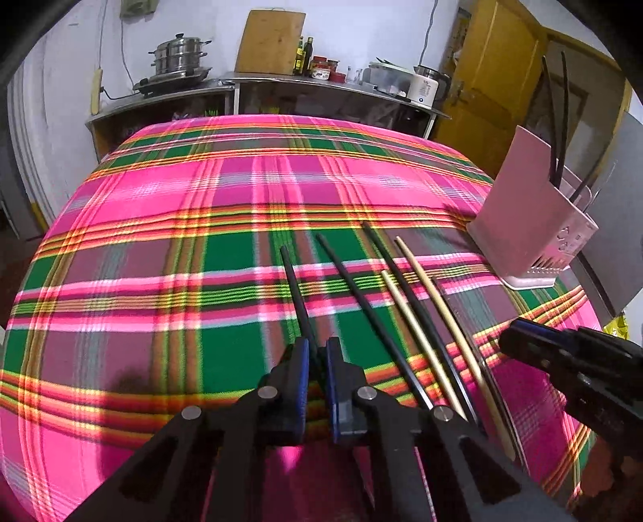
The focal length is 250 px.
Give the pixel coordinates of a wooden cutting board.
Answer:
(269, 36)

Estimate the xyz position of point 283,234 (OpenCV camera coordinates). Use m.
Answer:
(-0.026, -0.035, 0.181)

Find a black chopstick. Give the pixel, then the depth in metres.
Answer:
[295, 285], 0.152 metres

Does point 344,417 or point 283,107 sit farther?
point 283,107

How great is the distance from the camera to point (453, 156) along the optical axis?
0.467 m

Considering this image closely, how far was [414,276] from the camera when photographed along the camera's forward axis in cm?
17.6

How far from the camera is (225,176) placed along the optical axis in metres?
0.221

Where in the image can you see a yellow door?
(490, 92)

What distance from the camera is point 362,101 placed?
3.921ft

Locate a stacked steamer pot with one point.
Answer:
[179,54]

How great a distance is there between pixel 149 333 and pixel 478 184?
0.508 m

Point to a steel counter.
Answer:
(295,78)

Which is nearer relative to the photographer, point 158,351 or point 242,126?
point 158,351

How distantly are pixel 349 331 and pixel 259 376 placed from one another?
5.7 cm

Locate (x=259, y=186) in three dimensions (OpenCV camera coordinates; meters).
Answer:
(-0.056, -0.090, 0.217)

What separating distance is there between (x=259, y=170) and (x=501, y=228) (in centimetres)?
25.9

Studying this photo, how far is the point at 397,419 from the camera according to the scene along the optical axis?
0.063 m

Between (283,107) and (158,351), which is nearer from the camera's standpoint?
(158,351)

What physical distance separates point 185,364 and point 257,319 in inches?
1.90

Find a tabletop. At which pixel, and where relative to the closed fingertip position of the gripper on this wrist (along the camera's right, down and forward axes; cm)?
(133,249), offset (-13.9, -5.8, 1.5)

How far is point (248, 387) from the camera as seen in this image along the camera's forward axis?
11.0cm

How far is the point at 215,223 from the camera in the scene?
0.578ft

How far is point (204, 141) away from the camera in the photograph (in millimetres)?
282
